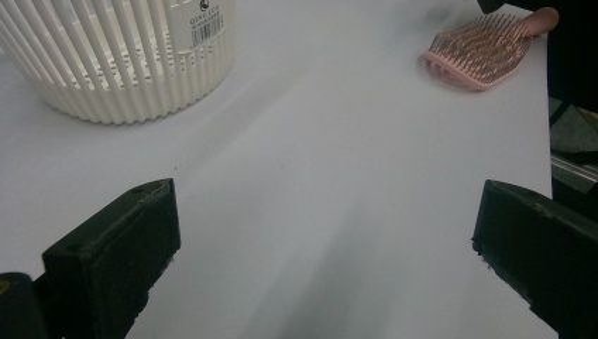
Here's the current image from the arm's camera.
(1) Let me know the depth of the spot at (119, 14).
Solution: 151 mm, roughly.
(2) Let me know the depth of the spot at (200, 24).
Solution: 188 mm, roughly.
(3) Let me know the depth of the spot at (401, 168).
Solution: 216 mm, roughly.
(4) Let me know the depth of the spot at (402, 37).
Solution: 343 mm, roughly.
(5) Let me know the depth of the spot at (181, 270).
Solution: 153 mm, roughly.
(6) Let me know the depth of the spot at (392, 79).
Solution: 286 mm, roughly.
